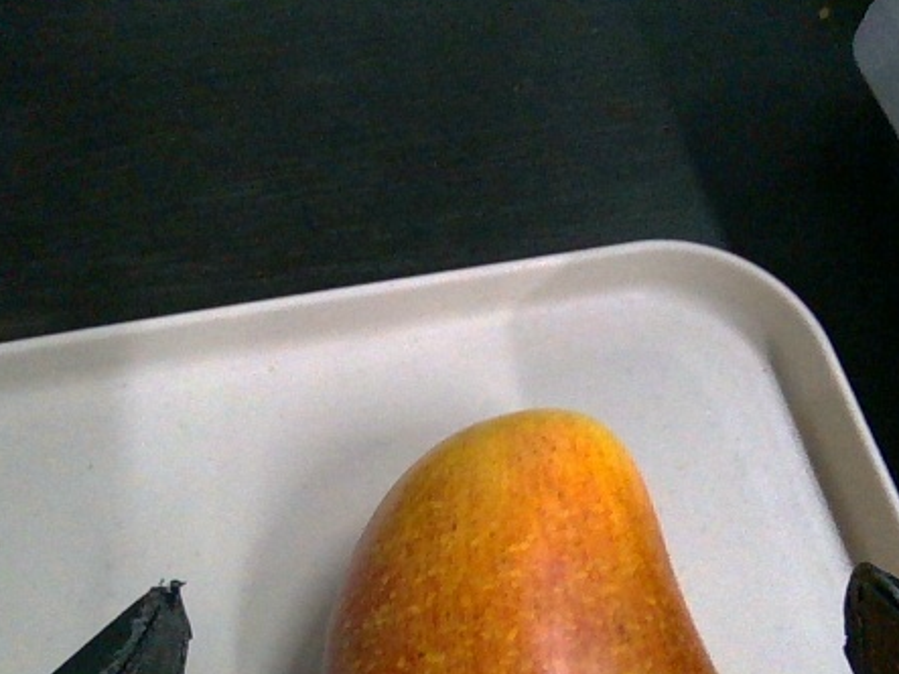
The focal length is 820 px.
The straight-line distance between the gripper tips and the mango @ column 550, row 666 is 1 centimetre.
